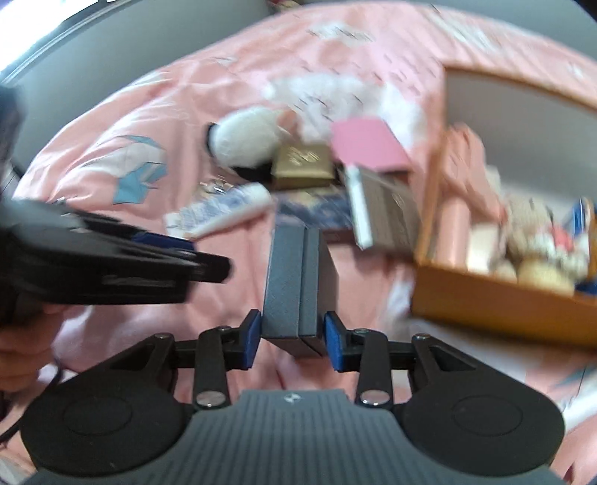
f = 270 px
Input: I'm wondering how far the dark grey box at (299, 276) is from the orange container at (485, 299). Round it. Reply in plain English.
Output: Looks like 11 cm.
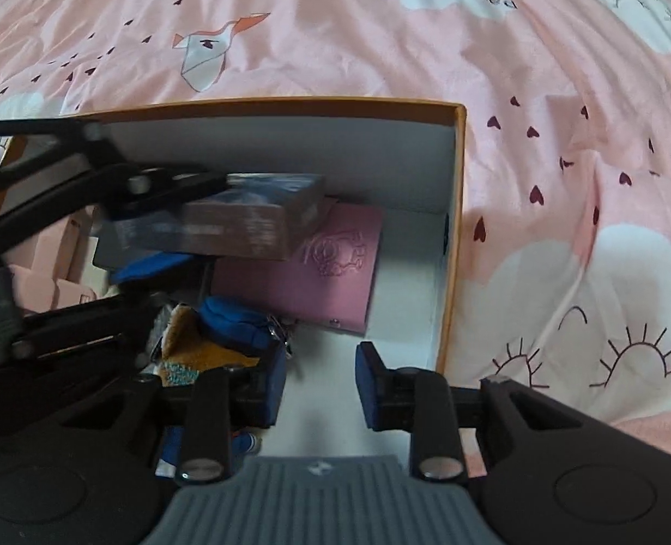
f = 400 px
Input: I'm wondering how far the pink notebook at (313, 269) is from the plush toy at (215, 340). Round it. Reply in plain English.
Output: Looks like 7 cm.
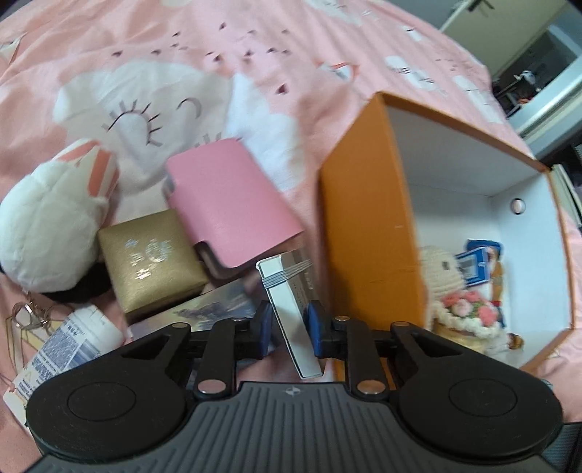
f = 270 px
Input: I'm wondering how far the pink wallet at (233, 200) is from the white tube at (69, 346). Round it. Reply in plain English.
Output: Looks like 16 cm.
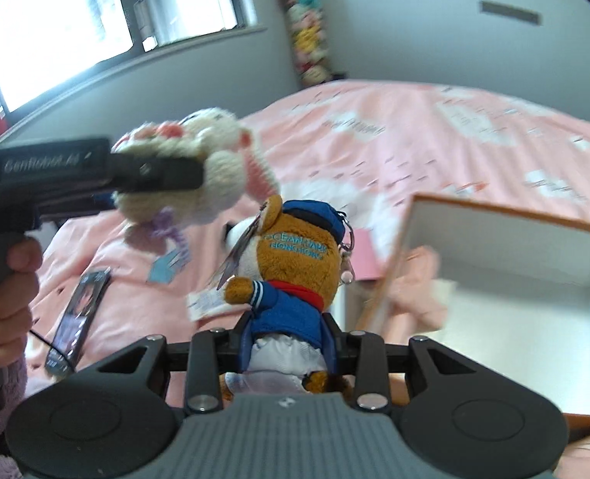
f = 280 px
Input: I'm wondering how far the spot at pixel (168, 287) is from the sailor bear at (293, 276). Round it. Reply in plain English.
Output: Looks like 30 cm.
